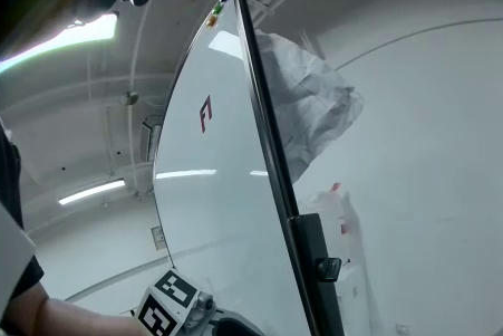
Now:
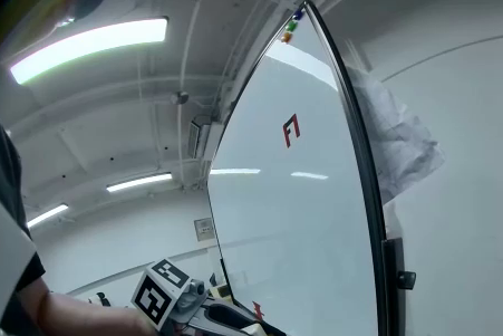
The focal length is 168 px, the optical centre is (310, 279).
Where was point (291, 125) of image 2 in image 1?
[206, 108]
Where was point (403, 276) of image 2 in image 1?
[322, 264]
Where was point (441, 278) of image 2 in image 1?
[402, 265]
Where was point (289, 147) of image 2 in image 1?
[204, 133]
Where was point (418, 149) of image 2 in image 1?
[330, 99]
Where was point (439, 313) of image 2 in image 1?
[405, 300]
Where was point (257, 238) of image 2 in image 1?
[192, 239]
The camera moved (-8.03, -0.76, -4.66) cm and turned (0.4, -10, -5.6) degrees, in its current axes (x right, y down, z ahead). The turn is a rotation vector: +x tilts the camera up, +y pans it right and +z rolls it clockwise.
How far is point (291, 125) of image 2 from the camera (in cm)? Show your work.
In image 1: (206, 108)
Lens distortion: too large to triangulate
Depth: about 26.5 cm
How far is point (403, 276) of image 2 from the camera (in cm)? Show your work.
In image 1: (322, 264)
Lens distortion: too large to triangulate
Depth: about 20.4 cm
